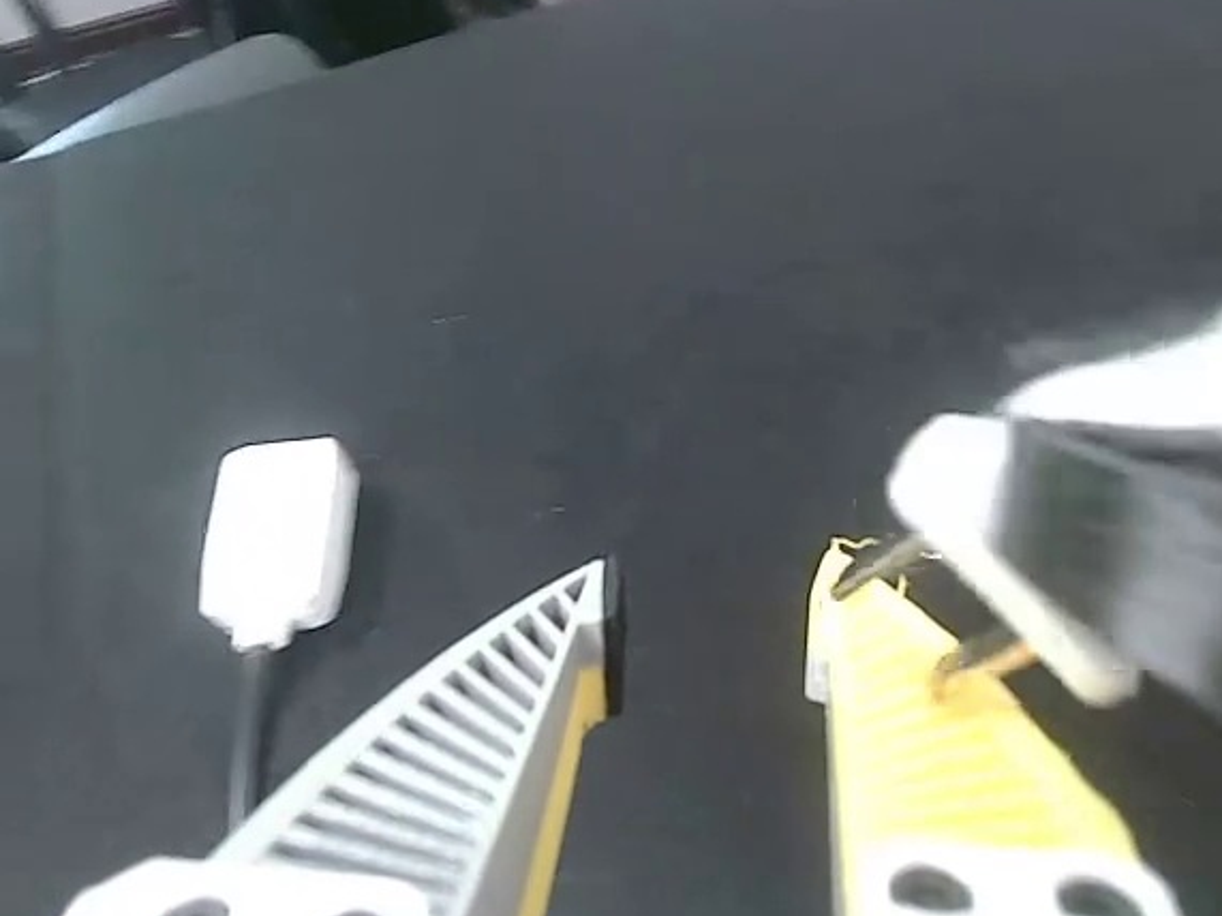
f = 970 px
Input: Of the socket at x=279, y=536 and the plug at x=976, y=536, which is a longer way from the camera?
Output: socket
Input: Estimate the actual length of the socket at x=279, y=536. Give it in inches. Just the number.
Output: 2.3
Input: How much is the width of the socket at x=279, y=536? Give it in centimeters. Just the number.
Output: 3.9
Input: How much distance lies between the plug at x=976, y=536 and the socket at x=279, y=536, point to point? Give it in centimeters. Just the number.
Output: 21.3
